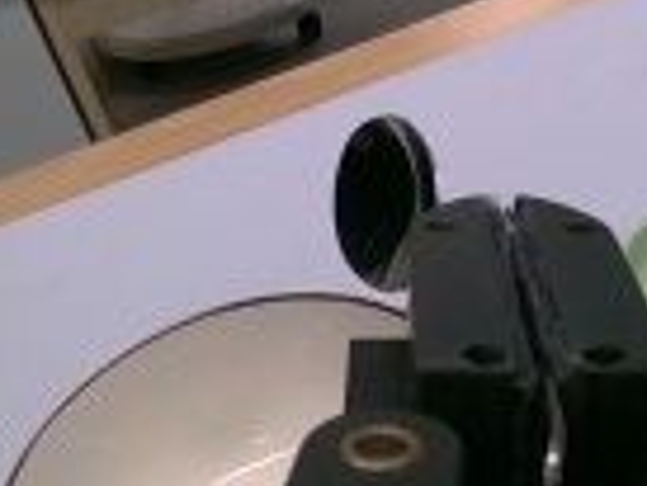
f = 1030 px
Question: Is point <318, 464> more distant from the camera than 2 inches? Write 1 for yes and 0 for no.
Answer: 1

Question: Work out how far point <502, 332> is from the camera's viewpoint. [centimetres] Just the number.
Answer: 8.8

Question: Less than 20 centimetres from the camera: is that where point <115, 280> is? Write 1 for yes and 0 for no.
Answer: 0

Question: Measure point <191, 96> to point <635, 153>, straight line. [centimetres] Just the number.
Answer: 156.8

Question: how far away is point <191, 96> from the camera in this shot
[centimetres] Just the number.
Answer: 192.0

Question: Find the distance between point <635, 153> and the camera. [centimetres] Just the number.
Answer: 41.5

